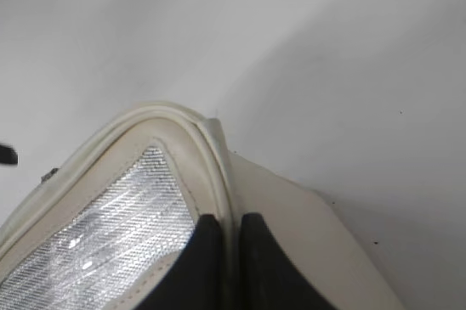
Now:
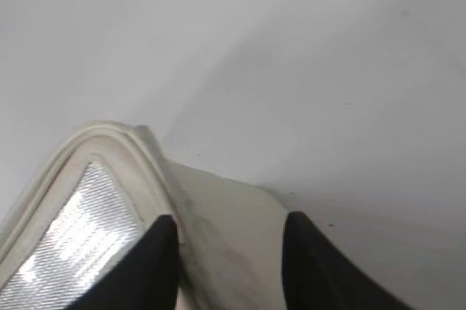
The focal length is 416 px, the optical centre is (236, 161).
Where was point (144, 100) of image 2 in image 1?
[189, 84]
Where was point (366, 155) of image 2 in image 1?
[437, 167]
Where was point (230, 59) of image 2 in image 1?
[287, 48]
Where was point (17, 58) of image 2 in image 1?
[60, 29]
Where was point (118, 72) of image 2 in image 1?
[163, 52]
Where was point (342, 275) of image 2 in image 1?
on the gripper
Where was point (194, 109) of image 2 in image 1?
[241, 98]
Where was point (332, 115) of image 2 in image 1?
[399, 118]
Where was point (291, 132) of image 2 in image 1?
[349, 133]
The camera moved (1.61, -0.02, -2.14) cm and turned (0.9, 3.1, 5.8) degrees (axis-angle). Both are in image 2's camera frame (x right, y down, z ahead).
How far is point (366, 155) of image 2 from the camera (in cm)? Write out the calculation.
Same point in image 1: (437, 167)
Lens distortion: small
Without the rotation = (437, 167) rotated by (-0.9, -3.1, -5.8) degrees = (410, 155)
Parallax in x = 410 - 366 = 44 px
Pixels from centre = 410 - 236 = 174 px
Depth = (focal length * move right - pixels from centre * move ahead) / parallax = (416 * 1.61 - 174 * (-2.14)) / 44 = (669.76 - (-372.36)) / 44 = 1042.12 / 44 = 23.7 cm
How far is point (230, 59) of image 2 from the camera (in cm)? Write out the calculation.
Same point in image 1: (287, 48)
Lens distortion: small
Without the rotation = (287, 48) rotated by (-0.9, -3.1, -5.8) degrees = (253, 52)
Parallax in x = 253 - 230 = 23 px
Pixels from centre = 253 - 236 = 17 px
Depth = (focal length * move right - pixels from centre * move ahead) / parallax = (416 * 1.61 - 17 * (-2.14)) / 23 = (669.76 - (-36.38)) / 23 = 706.14 / 23 = 30.7 cm
